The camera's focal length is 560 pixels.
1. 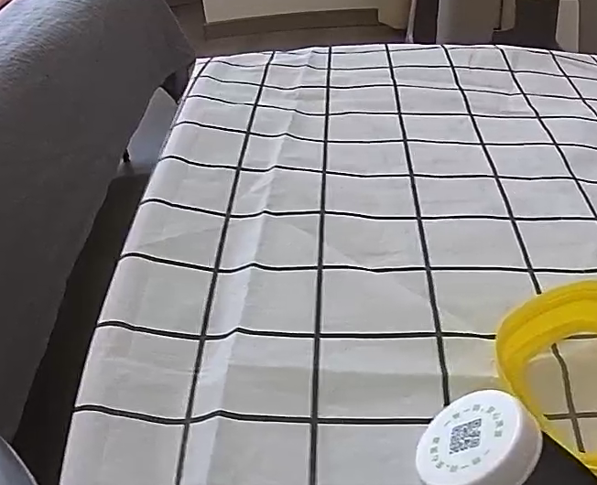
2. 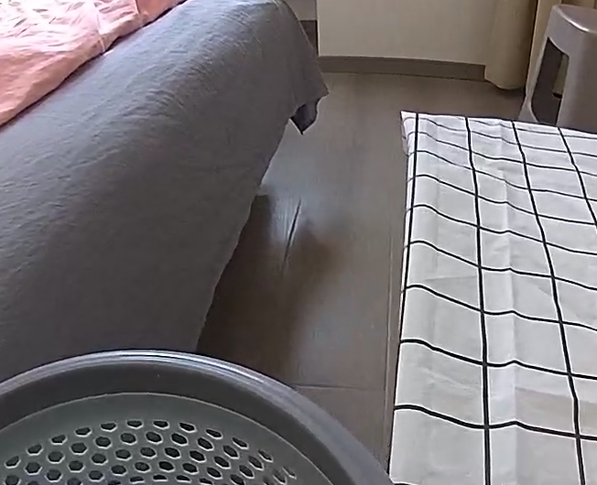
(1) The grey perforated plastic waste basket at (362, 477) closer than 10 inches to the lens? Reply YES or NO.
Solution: YES
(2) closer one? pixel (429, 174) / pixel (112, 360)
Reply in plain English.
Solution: pixel (112, 360)
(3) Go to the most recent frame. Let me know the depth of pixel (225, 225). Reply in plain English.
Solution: Estimated at 28.9 inches.
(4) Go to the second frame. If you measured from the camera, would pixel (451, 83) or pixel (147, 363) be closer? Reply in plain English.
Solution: Pixel (147, 363) is in front.
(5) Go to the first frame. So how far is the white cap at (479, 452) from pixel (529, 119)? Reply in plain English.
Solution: Somewhere around 10.7 inches.
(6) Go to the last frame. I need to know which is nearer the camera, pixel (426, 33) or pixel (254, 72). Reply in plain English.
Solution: Pixel (254, 72), it seems.
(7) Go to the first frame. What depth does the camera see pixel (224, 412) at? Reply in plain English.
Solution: 7.5 inches.
